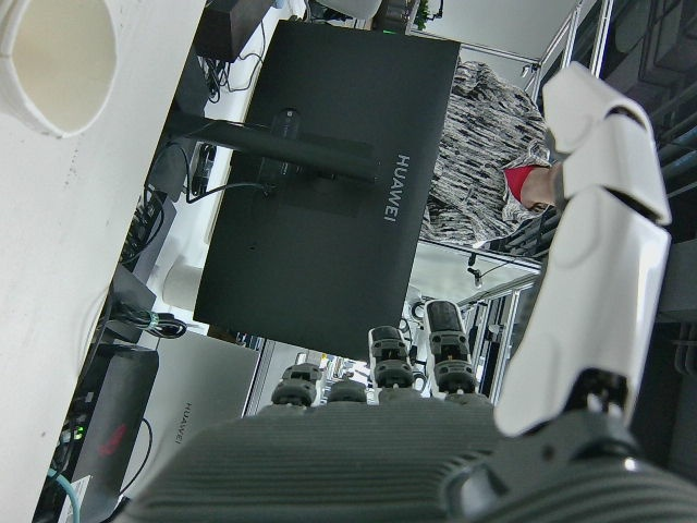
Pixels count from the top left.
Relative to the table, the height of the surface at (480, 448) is thirty-one centimetres.
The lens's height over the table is twenty-seven centimetres.
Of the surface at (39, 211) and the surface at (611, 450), the surface at (39, 211) is lower.
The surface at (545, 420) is thirty-one centimetres above the table.
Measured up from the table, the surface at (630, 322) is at thirty-two centimetres.
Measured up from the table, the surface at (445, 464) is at thirty centimetres.
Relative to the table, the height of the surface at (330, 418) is twenty-eight centimetres.
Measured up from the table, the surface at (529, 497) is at thirty-one centimetres.
